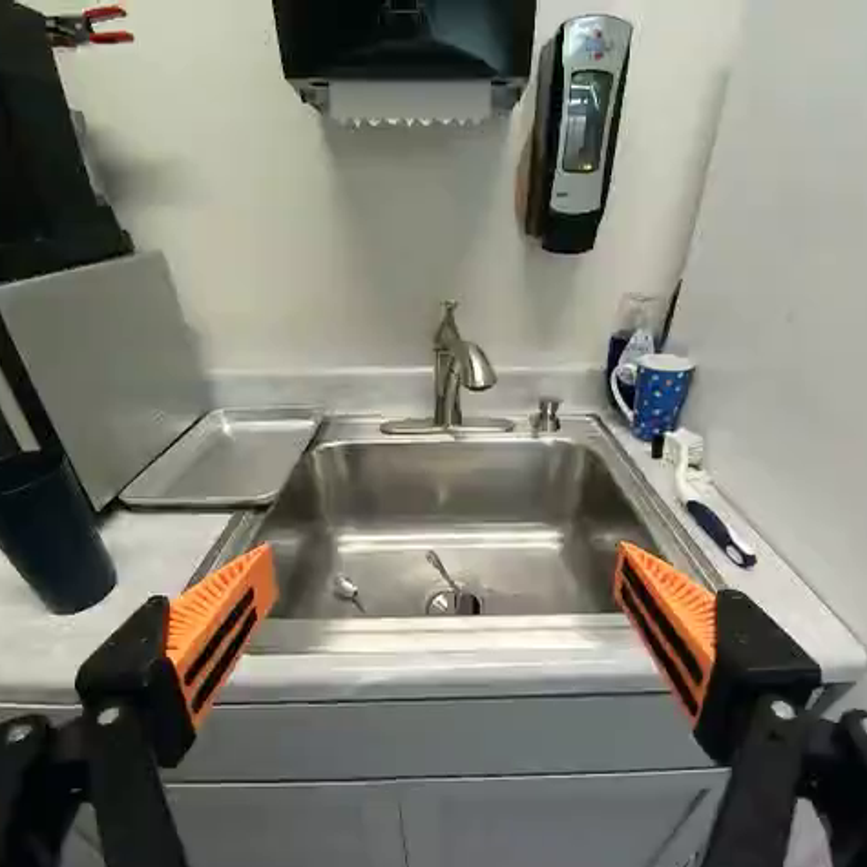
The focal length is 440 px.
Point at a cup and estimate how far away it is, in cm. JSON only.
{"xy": [48, 537], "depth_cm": 43.7}
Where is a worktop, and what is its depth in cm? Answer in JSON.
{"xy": [192, 544], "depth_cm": 58.2}
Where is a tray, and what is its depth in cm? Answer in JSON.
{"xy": [227, 462], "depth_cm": 75.7}
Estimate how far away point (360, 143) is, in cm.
72.0
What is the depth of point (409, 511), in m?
0.882
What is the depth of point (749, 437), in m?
0.608
